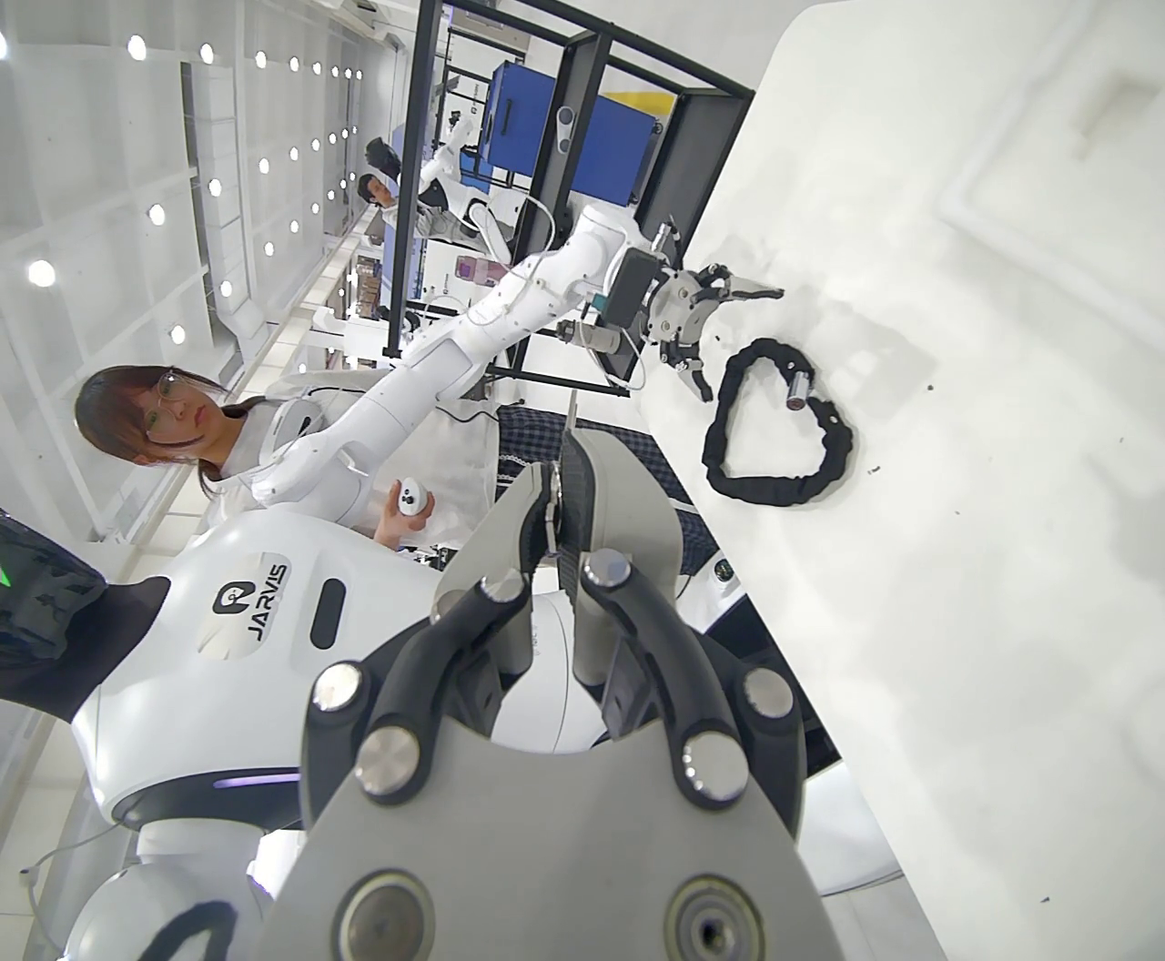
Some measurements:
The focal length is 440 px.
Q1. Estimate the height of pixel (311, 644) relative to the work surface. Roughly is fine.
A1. 19 inches

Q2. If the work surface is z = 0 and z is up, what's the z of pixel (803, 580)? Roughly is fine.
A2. 0 inches

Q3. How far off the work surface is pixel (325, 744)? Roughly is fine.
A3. 17 inches

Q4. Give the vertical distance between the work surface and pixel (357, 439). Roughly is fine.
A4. 18 inches

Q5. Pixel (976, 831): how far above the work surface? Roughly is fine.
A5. 0 inches

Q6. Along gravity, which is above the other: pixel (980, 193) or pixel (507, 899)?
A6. Pixel (507, 899)

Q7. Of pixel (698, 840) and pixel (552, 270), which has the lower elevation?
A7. Pixel (552, 270)

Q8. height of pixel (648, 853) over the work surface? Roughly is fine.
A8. 15 inches

